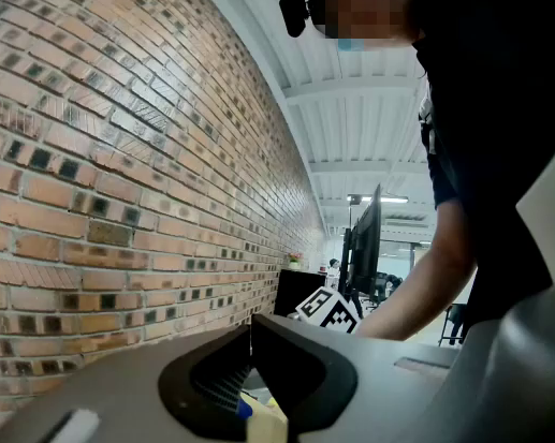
Q: What's the distance from my viewpoint to the spot at pixel x=327, y=232? Write numbers in words.
A: four hundred eleven centimetres
Q: Compute the depth of the spot at pixel x=403, y=247 in camera coordinates. Write numbers in words.
A: four hundred fifteen centimetres
Q: distance camera the spot at pixel x=247, y=172
Write numbers in words.
A: ninety-four centimetres
Q: What is the direct line distance between the spot at pixel x=196, y=159 and the spot at pixel x=327, y=232? Write numbers in words.
A: three hundred ninety-two centimetres
